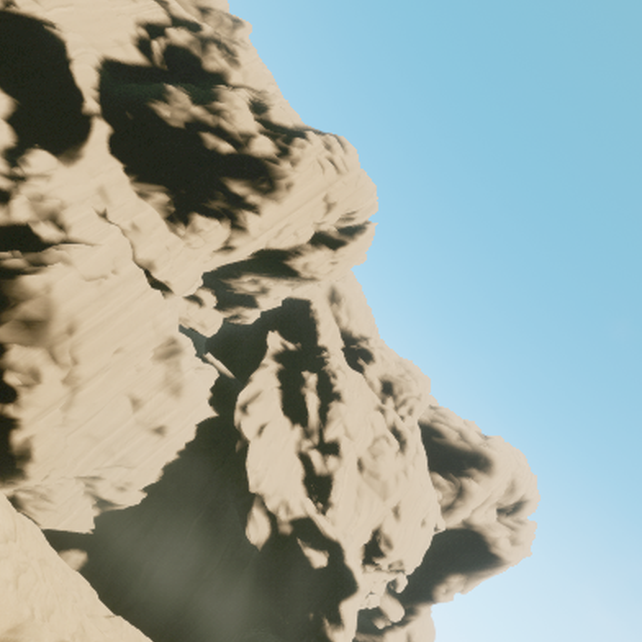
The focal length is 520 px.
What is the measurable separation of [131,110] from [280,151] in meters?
10.1

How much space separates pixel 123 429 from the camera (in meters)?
34.8

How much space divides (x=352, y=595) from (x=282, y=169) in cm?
3086

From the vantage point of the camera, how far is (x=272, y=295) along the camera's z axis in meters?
51.3

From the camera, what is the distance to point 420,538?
5271 cm

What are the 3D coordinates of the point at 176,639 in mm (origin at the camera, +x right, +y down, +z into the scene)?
(-10088, 22326, 36266)

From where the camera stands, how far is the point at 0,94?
106 ft

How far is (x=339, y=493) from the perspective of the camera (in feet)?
144

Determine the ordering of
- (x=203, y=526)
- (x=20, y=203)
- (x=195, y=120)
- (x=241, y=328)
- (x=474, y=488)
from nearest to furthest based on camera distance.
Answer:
(x=20, y=203)
(x=195, y=120)
(x=203, y=526)
(x=241, y=328)
(x=474, y=488)

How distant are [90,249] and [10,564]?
2458 centimetres

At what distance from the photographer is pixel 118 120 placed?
34945 millimetres

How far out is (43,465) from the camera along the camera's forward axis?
30.1 metres

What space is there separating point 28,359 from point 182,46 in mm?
28376

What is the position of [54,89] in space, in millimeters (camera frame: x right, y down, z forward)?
(-16875, -14689, 34551)

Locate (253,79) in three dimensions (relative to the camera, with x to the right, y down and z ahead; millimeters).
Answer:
(-5593, -20100, 44759)

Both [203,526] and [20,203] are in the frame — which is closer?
[20,203]

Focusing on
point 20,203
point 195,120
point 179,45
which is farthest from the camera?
point 179,45

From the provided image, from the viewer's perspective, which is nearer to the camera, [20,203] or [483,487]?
[20,203]

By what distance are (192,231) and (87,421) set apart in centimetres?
1411

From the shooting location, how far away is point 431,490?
55.5 metres

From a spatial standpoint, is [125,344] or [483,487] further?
[483,487]

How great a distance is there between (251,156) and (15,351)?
1952cm

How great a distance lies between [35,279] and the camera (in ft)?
89.4
